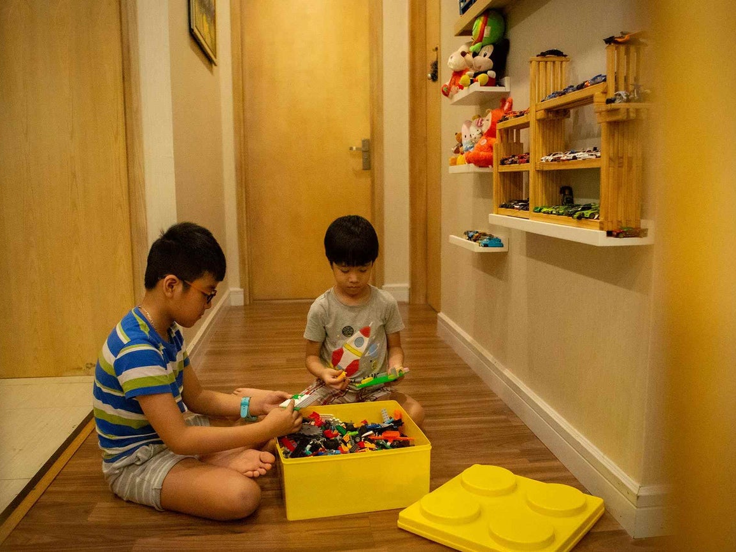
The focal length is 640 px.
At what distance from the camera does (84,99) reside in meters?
1.98

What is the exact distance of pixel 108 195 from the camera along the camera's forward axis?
204 cm

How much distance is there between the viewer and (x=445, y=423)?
1760 mm

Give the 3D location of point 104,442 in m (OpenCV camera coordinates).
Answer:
(-0.54, 0.34, 1.31)

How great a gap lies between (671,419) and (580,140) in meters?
1.33

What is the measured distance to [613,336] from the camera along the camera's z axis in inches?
50.2

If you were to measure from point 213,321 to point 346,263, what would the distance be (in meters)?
1.45

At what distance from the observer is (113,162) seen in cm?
203

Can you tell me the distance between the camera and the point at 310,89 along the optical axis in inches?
138

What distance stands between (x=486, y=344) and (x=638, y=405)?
3.33 ft

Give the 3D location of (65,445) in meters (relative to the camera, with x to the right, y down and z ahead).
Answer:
(-0.76, 0.42, 1.61)

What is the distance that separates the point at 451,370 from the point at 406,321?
2.81 feet

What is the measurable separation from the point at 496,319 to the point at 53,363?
4.75ft

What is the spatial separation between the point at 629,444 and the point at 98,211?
1.67m

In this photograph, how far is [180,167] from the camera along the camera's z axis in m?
2.18

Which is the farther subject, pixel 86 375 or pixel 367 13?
pixel 367 13

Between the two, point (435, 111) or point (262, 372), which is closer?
point (262, 372)

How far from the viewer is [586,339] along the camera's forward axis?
1412mm

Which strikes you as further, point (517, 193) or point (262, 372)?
point (262, 372)

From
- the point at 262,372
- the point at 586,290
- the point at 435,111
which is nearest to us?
the point at 586,290

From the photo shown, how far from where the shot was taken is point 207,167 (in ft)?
9.36

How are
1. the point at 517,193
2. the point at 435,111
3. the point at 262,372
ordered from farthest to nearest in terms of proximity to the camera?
the point at 435,111 > the point at 262,372 > the point at 517,193

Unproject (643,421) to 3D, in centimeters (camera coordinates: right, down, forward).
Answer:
(47, 25, 109)
